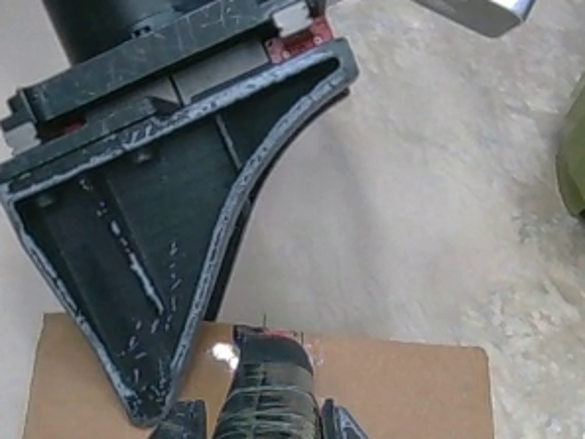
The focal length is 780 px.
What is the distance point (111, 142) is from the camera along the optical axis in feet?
0.67

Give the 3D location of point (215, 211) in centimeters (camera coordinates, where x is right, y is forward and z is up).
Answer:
(-2.1, 21.5, 0.2)

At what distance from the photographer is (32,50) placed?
41.1 centimetres

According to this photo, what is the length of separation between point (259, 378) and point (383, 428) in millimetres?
96

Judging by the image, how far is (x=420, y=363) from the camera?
0.803ft

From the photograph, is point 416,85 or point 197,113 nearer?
point 197,113

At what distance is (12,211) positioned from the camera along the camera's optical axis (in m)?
0.20

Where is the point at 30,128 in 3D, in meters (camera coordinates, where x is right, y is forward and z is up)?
(-0.070, 0.210, 0.024)

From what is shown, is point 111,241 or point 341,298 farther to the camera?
point 341,298

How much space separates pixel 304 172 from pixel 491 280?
105mm

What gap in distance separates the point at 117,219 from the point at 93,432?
0.212 feet

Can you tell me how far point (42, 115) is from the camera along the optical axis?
21.1cm

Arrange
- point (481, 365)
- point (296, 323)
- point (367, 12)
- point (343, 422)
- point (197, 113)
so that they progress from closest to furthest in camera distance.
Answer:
point (343, 422)
point (197, 113)
point (481, 365)
point (296, 323)
point (367, 12)

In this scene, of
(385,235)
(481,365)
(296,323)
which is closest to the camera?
(481,365)

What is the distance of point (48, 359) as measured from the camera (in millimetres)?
235

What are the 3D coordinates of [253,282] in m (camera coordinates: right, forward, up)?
(-0.018, 0.359, -0.029)

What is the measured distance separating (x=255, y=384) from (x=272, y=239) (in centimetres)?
22.7

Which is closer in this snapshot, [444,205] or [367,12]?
[444,205]

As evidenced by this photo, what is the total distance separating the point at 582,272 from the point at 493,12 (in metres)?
0.21

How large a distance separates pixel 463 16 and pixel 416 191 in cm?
17.6

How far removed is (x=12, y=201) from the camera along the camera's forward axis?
204 mm

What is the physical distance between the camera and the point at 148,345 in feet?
0.72

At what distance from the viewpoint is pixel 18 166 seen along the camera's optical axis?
204 millimetres
